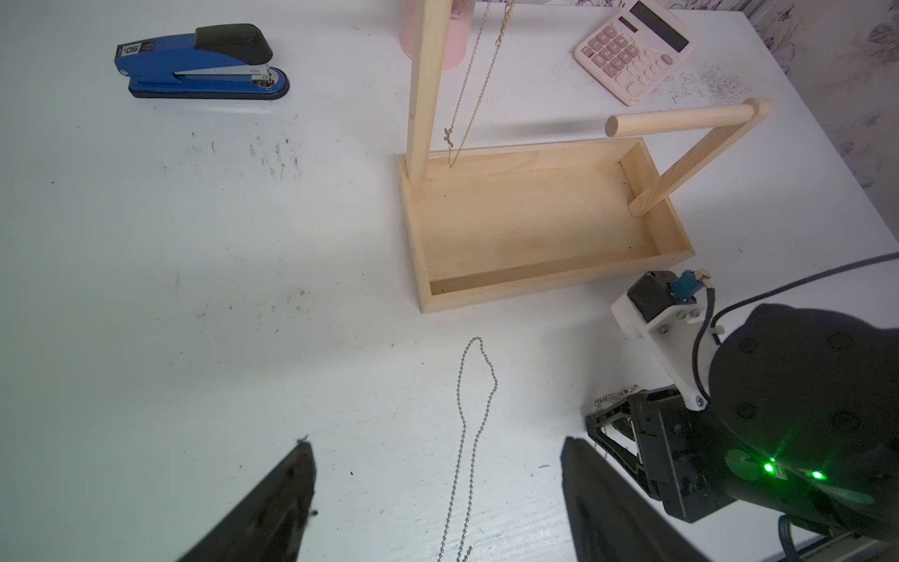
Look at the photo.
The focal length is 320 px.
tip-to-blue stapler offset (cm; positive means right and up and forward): [-23.7, 12.5, 31.7]
